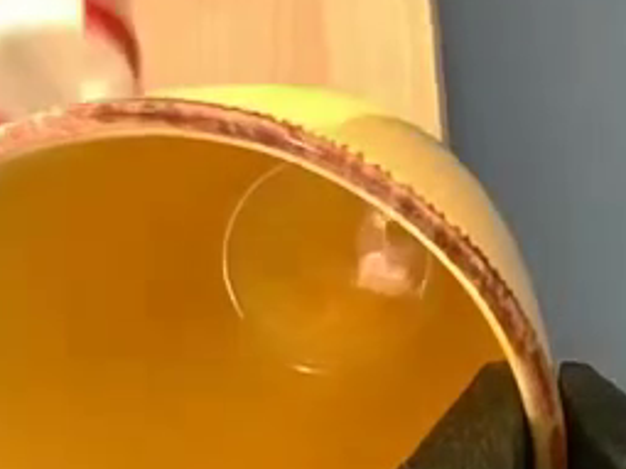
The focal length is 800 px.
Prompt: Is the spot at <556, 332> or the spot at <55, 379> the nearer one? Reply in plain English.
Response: The spot at <55, 379>, by the look of it.

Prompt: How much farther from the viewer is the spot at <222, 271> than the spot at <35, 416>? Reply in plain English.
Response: 26 mm more distance.

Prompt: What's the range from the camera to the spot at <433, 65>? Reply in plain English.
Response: It's about 289 mm away.

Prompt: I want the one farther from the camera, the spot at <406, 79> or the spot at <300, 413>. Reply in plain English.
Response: Farther: the spot at <406, 79>

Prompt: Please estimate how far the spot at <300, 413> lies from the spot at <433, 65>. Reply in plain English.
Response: About 174 mm.

